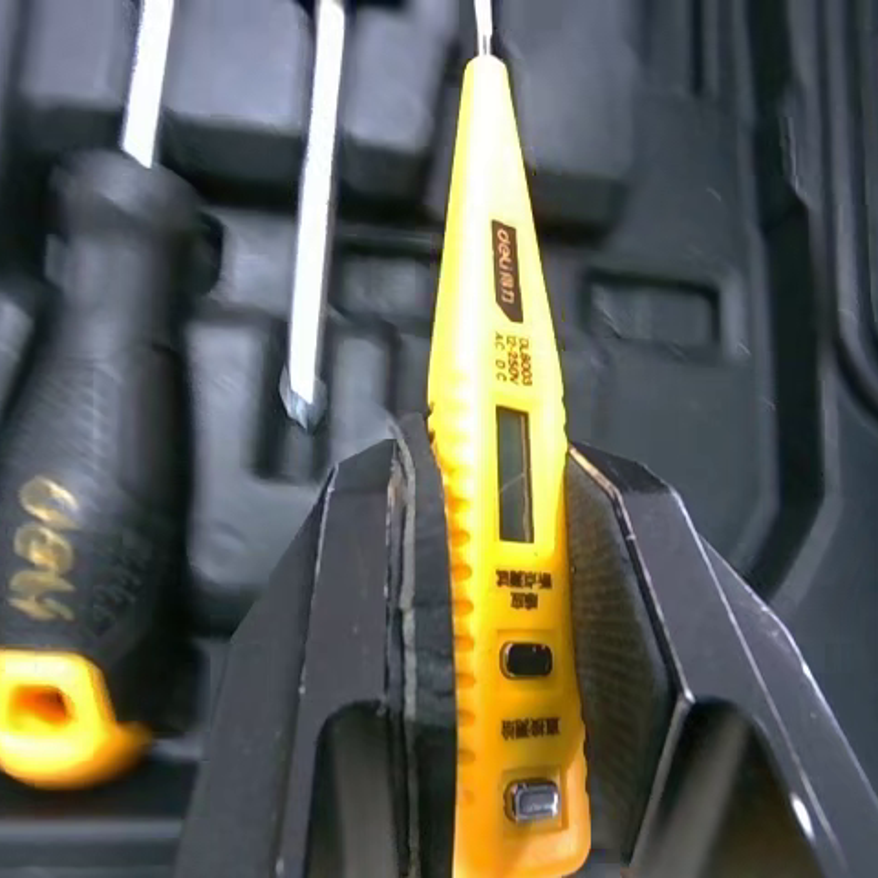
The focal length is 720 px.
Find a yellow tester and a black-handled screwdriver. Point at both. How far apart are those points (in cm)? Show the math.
Yellow tester: at (500, 441), depth ≈ 9.0 cm
Black-handled screwdriver: at (68, 549), depth ≈ 9.6 cm
Difference in the image plane ≈ 6.0 cm
Depth difference = 9.6 - 9.0 = 0.6 cm
Total distance = √(difference in the image plane² + depth difference²) = √(6.0² + 0.6²) = 6.0 cm
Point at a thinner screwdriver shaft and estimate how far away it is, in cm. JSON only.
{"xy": [306, 222], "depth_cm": 11.6}
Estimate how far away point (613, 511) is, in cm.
7.3
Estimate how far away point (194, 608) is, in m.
0.106
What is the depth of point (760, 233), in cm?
13.4
